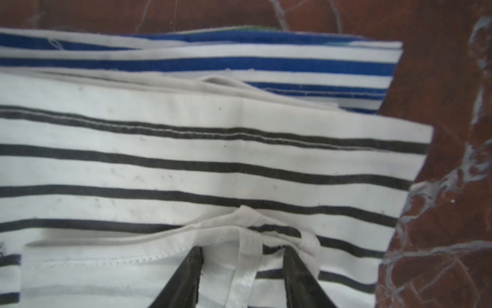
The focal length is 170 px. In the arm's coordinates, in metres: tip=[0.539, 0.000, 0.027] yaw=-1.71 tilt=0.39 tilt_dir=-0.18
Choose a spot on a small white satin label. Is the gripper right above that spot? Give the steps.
Small white satin label: pixel (241, 291)
Going straight down, the gripper lands at: (241, 253)
Offset right in the picture ≈ 0.000 m
Offset up in the picture ≈ -0.012 m
Picture right, in the arm's axes = (cos(yaw), sin(yaw)) = (cos(-1.71), sin(-1.71)) = (-0.139, -0.990)
Picture up, in the arm's axes = (-sin(yaw), cos(yaw)) = (0.990, -0.139)
Move = offset right * picture right + offset up * picture up = 0.000 * (-0.139, -0.990) + (-0.012) * (0.990, -0.139) = (-0.012, 0.002) m
Target = tip + move = (0.539, 0.000) + (-0.012, 0.002) = (0.527, 0.002) m
Length of the move = sqrt((-0.012)^2 + 0.002^2) = 0.012 m
Lined up (within 0.02 m)? 0.012 < 0.02, so yes
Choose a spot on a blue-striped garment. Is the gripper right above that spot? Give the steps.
Blue-striped garment: pixel (239, 64)
Going straight down, the gripper lands at: (241, 253)
Offset right in the picture ≈ -0.001 m
Offset up in the picture ≈ 0.090 m
Picture right, in the arm's axes = (cos(yaw), sin(yaw)) = (cos(-1.71), sin(-1.71)) = (-0.139, -0.990)
Picture up, in the arm's axes = (-sin(yaw), cos(yaw)) = (0.990, -0.139)
Move = offset right * picture right + offset up * picture up = -0.001 * (-0.139, -0.990) + 0.090 * (0.990, -0.139) = (0.089, -0.012) m
Target = tip + move = (0.539, 0.000) + (0.089, -0.012) = (0.628, -0.012) m
Length of the move = sqrt(0.089^2 + (-0.012)^2) = 0.090 m
Lined up (within 0.02 m)? 0.090 >= 0.02, so no
